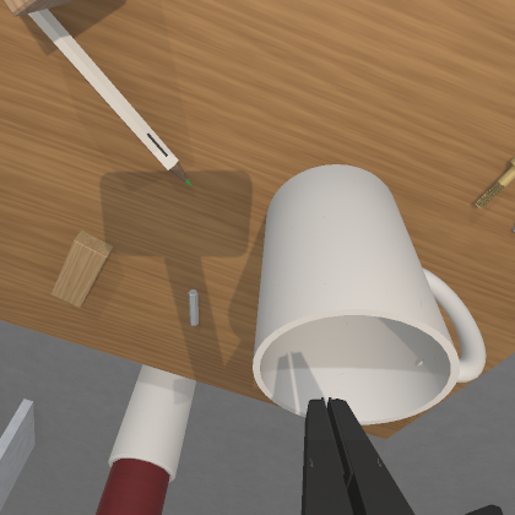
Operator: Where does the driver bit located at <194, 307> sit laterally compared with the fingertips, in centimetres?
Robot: 5.6 cm to the left
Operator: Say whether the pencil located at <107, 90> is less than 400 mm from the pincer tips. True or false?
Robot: true
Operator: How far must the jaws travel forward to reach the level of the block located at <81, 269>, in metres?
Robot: 0.144 m
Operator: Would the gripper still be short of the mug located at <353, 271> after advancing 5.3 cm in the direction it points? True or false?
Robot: false
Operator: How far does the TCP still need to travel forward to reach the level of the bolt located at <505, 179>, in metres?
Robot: 0.102 m
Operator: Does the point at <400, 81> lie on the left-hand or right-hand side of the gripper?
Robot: right
